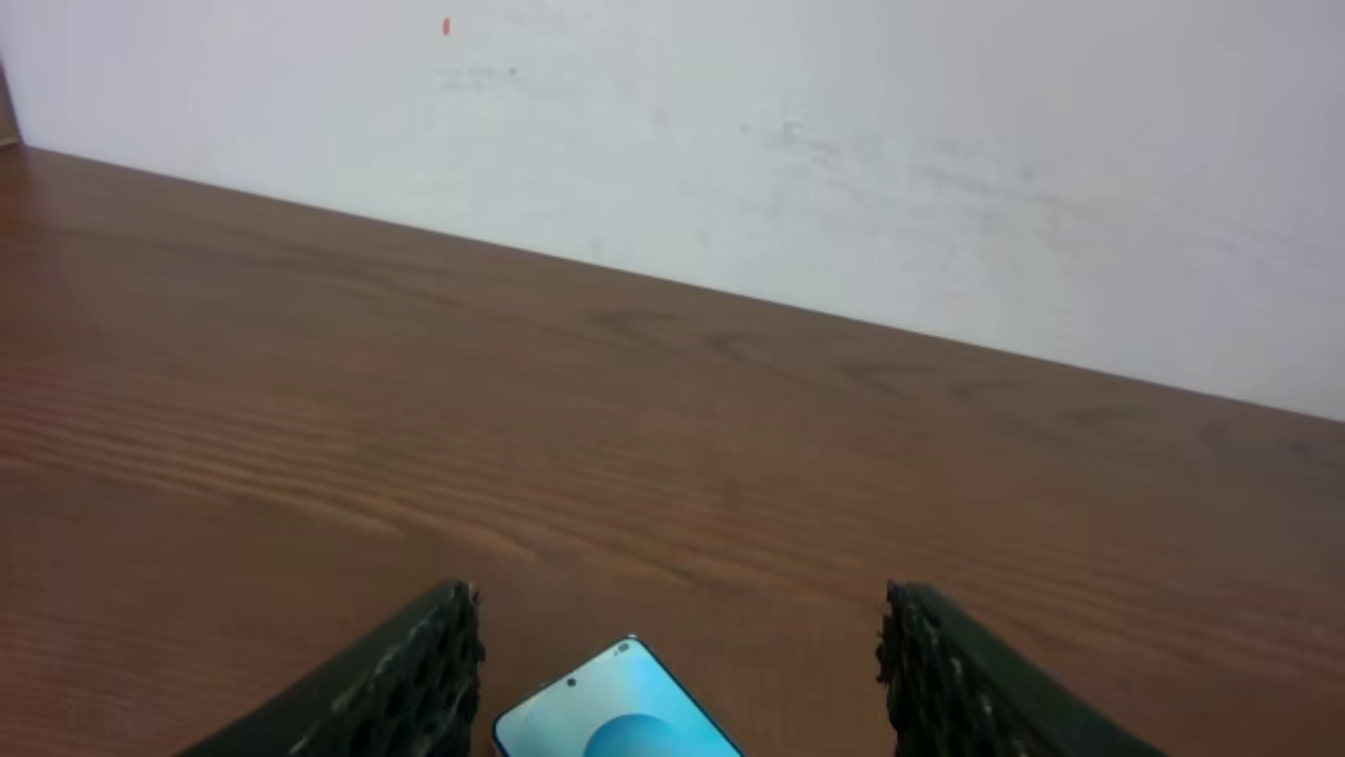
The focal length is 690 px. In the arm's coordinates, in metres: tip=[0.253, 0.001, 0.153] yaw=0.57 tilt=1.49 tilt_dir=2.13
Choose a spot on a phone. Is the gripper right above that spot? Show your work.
Phone: pixel (618, 711)
Going straight down, the gripper lands: below the image
Offset right in the image ≈ 0.012 m
Offset up in the image ≈ 0.087 m
Image right, in the arm's axes = (cos(yaw), sin(yaw)) = (cos(0.57), sin(0.57)) = (0.842, 0.540)
Image up, in the arm's axes = (-sin(yaw), cos(yaw)) = (-0.540, 0.842)
Move = offset right · image right + offset up · image up = 0.012 · (0.842, 0.540) + 0.087 · (-0.540, 0.842) = (-0.037, 0.080) m
Target = tip + move = (0.253, 0.001) + (-0.037, 0.080) = (0.216, 0.081) m
Distance to move = √((-0.037)² + 0.080²) = 0.088 m
Lined up (within 0.02 m)? 0.088 ≥ 0.02, so no
